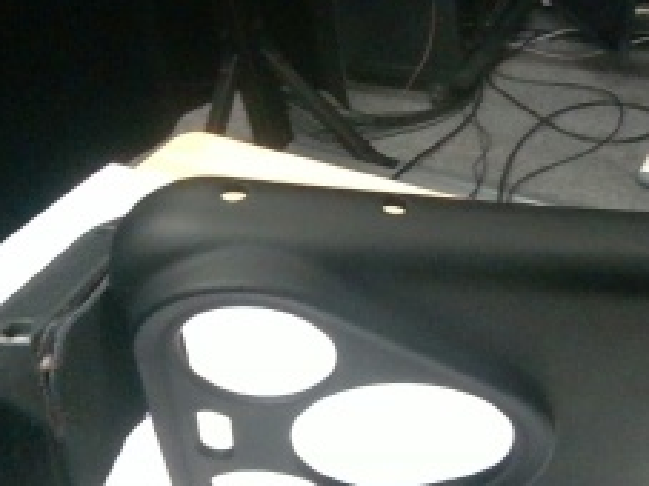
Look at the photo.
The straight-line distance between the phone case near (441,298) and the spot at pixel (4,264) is 53.3 cm.
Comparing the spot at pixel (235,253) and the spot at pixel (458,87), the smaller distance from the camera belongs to the spot at pixel (235,253).
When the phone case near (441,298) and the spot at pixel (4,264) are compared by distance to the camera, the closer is the phone case near (441,298).
